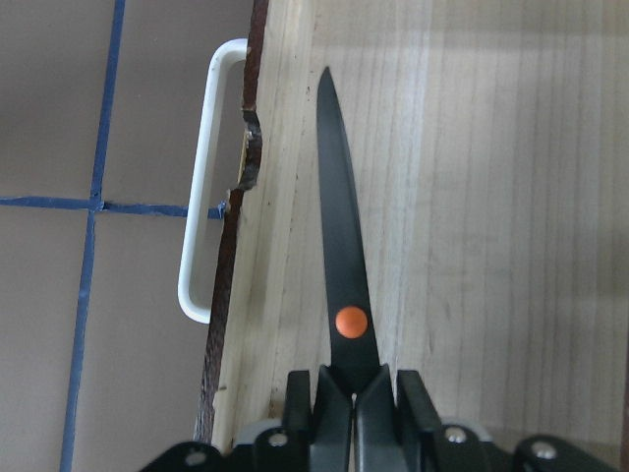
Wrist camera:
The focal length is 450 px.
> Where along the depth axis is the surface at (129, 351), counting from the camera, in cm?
38.4
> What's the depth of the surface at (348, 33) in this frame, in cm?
28.9
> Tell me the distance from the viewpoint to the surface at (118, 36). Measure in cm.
41.8
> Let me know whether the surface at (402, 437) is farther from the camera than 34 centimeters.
no
